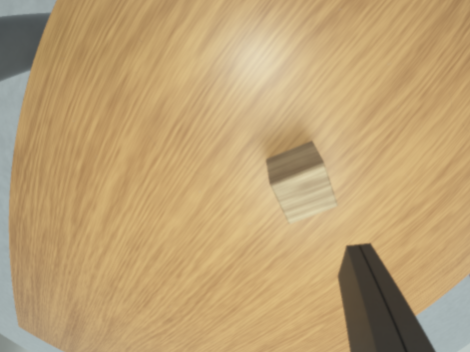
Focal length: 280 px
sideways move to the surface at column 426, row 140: 14.3 cm to the right
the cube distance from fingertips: 12.0 cm
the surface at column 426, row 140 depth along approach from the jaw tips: 15.8 cm
